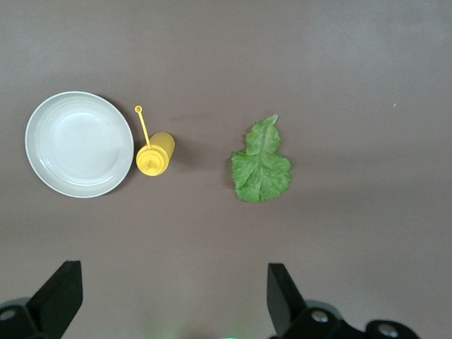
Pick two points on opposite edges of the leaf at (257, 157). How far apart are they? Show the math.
True size ≈ 13.7 cm
Edge pixels: (250, 131), (268, 199)
Size in the image = √((268 - 250)² + (199 - 131)²) = 70 px
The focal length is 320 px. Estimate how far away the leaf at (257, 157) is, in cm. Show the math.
Depth = focal length · true size / size in the image = 320 · 13.7 / 70 = 62.6 cm
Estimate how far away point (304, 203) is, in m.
0.630
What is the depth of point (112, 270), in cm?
66.0
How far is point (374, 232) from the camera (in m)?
0.643
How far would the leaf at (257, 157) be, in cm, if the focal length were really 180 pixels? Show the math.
Depth = focal length · true size / size in the image = 180 · 13.7 / 70 = 35.2 cm
